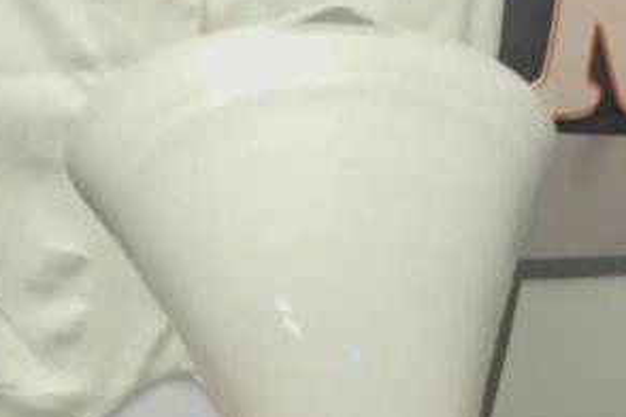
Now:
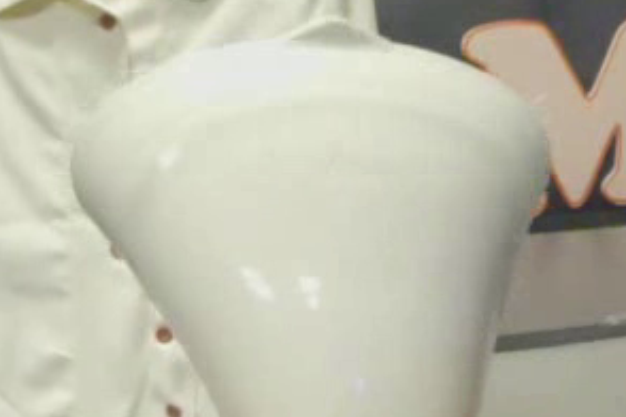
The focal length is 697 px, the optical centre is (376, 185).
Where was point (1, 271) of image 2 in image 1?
[1, 139]
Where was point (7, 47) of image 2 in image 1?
out of view
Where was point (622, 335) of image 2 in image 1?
out of view
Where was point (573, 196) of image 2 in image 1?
out of view
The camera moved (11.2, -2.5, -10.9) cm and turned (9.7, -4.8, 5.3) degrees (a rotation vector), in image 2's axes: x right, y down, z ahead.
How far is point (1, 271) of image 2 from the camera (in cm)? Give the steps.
Same point in image 1: (1, 139)
Lens distortion: too large to triangulate
Depth by eye: about 52.8 cm
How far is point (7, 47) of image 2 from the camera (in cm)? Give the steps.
Same point in image 1: out of view, so can't triangulate
Depth by eye: about 51.5 cm
